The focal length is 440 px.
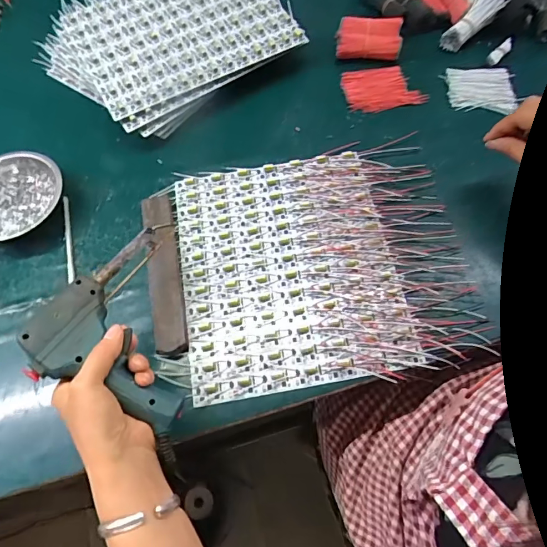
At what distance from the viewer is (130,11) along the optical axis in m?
0.650

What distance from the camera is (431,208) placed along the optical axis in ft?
1.767

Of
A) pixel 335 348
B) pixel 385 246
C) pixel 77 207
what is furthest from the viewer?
pixel 77 207

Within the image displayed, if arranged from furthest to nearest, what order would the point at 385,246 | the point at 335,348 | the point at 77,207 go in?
the point at 77,207 → the point at 385,246 → the point at 335,348

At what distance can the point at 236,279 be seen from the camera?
0.507 metres

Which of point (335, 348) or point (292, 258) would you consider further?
point (292, 258)

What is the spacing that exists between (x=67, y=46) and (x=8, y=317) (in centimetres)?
41.4

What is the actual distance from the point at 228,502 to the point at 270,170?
79.8cm

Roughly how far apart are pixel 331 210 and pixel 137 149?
0.279 metres

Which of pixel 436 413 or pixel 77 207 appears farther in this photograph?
pixel 77 207

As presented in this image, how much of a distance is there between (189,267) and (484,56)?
528 millimetres

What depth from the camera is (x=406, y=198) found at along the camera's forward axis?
1.791ft

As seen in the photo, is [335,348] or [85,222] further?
[85,222]

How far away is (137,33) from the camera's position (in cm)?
62.7

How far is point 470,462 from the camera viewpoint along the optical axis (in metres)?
0.279

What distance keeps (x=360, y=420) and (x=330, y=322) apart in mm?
152

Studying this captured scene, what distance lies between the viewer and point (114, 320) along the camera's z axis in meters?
0.487

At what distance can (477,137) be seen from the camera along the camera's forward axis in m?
0.580

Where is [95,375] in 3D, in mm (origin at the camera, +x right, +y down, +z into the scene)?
(-141, 81, 349)

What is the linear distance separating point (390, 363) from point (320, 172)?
254 millimetres

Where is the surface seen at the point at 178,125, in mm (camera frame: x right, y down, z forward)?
(-127, -200, 592)

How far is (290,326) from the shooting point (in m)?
0.481

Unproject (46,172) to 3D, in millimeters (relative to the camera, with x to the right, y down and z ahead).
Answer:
(-292, -130, 567)
